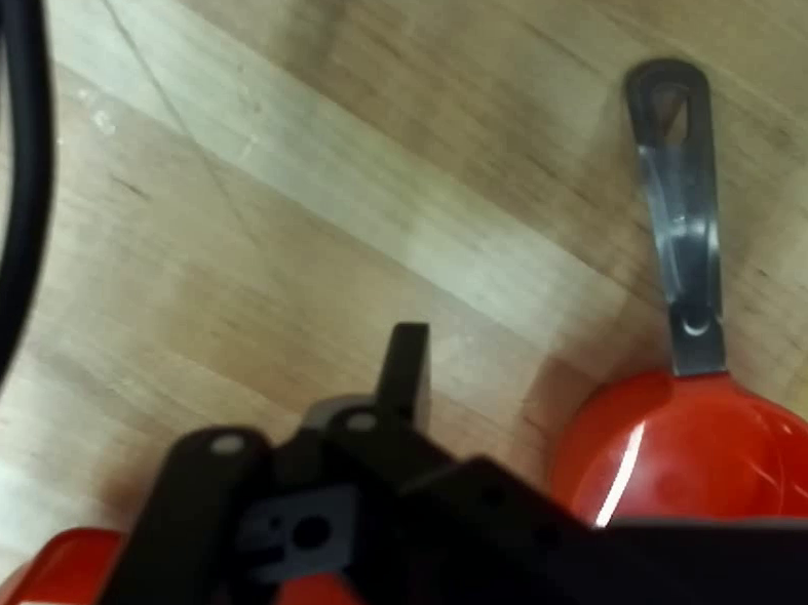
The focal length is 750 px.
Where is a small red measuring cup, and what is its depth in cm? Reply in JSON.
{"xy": [678, 446], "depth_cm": 21.2}
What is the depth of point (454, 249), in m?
0.20
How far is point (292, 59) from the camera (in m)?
0.18
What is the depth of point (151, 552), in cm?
8.6
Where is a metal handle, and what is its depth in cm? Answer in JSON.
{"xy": [664, 84], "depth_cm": 18.2}
